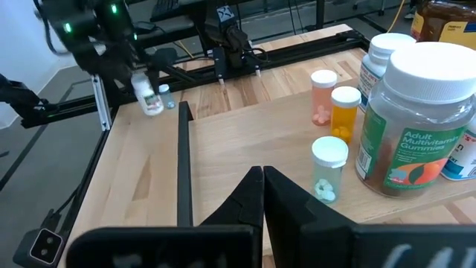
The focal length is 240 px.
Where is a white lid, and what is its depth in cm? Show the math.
Location: (329, 147)
Edge pixels: (312, 152), (348, 152)
Size in pixels = 348 - 312 = 36 px
True size ~ 2.6 cm
Distance = focal length * true size / size in pixels = 240 * 2.6 / 36 = 17.3 cm
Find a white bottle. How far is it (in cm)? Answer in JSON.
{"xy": [149, 100], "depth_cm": 54.0}
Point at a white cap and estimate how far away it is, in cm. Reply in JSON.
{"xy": [430, 74], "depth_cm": 14.0}
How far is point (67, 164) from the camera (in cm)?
188.6
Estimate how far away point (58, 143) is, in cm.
213.0
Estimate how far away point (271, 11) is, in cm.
338.0
